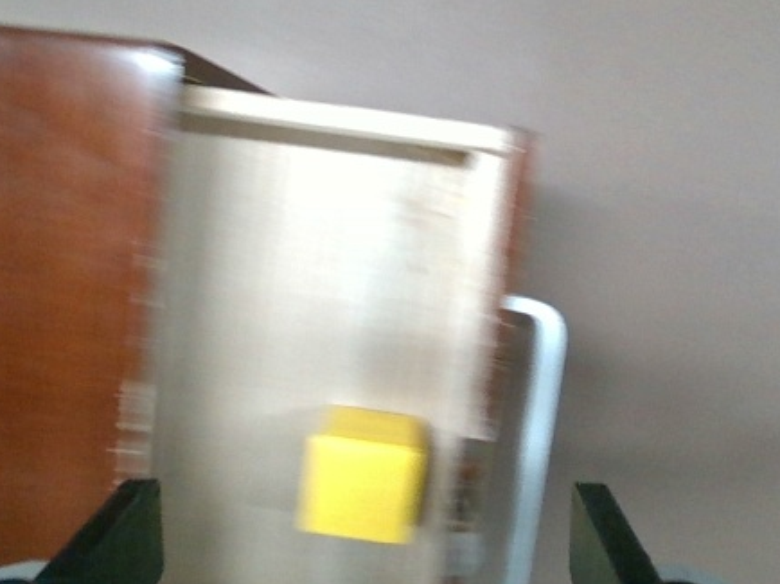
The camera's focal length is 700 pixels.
Reading the image from right to left, which do you come to first, the handle or the yellow block at column 363, row 464?
A. the handle
B. the yellow block
A
If image x increased to the left instead, would the x of the yellow block at column 363, row 464 minus the x of the handle be positive or negative?
A. negative
B. positive
B
If the photo were a map with north at the top, would the yellow block at column 363, row 464 be south of the handle?
A. no
B. yes
B
